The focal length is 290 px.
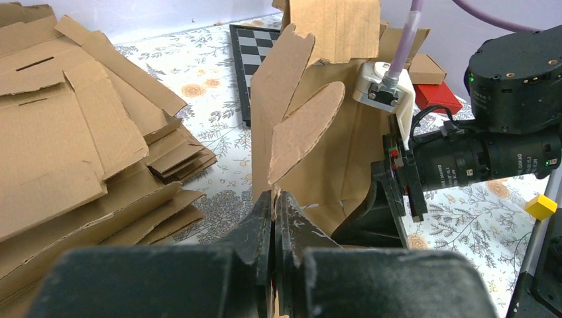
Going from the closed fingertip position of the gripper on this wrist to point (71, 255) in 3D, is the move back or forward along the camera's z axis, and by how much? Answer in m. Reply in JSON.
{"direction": "back", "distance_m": 0.116}

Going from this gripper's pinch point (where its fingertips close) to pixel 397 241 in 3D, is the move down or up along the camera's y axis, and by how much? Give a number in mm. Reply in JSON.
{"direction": "down", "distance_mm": 58}

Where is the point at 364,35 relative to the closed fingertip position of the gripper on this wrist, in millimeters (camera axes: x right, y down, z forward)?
(63, -113, 62)

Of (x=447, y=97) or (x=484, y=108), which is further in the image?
(x=447, y=97)

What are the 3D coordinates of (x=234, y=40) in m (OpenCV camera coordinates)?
(-0.097, -0.249, 0.579)

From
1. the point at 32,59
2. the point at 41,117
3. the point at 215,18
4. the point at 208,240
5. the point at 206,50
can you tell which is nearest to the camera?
the point at 208,240

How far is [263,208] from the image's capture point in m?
0.111

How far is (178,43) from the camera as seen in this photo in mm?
566

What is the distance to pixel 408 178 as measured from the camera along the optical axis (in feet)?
0.821

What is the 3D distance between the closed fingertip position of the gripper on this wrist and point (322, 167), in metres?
0.192

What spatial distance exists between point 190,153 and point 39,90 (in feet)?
0.781

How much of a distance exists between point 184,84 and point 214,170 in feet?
0.639

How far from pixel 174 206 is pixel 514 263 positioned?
432 mm

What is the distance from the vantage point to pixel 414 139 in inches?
10.60

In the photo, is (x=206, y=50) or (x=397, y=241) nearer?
(x=397, y=241)

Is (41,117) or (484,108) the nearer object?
(484,108)

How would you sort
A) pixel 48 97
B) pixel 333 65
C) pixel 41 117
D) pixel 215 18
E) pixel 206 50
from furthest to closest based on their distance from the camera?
pixel 215 18 > pixel 206 50 > pixel 48 97 > pixel 41 117 > pixel 333 65

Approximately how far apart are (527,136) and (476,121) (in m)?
0.038

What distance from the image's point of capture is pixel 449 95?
0.595 m

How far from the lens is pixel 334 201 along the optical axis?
369mm

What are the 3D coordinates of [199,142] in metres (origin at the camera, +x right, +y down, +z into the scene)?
(-0.110, -0.027, 0.379)

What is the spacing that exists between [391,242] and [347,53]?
0.182 meters

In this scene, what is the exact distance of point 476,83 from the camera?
0.672 ft

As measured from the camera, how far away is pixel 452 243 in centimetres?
37.3

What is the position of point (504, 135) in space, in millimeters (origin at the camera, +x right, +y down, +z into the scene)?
(183, -22, 232)

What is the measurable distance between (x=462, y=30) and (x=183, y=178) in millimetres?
652

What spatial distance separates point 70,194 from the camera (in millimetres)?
234
